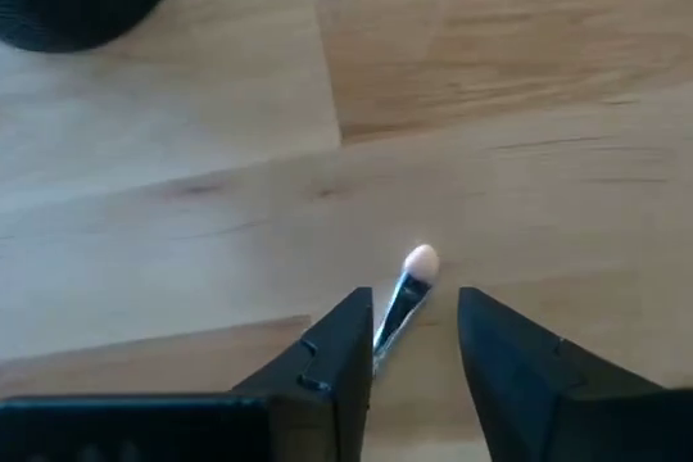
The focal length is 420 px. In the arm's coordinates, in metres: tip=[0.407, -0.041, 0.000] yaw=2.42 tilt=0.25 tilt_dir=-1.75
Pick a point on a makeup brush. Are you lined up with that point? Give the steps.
Makeup brush: at (421, 263)
Where the gripper would land: (423, 296)
Gap right in the picture ≈ -0.002 m
Gap up in the picture ≈ 0.009 m
Picture right, in the arm's axes = (cos(yaw), sin(yaw)) = (cos(2.42), sin(2.42)) = (-0.751, 0.661)
Picture up, in the arm's axes = (-sin(yaw), cos(yaw)) = (-0.661, -0.751)
Move = gap right * picture right + gap up * picture up = -0.002 * (-0.751, 0.661) + 0.009 * (-0.661, -0.751) = (-0.004, -0.008) m
New position = tip + move = (0.407, -0.041) + (-0.004, -0.008) = (0.403, -0.049) m
Distance to move = sqrt((-0.004)^2 + (-0.008)^2) = 0.009 m
Lined up (within 0.02 m)? 0.009 < 0.02, so yes
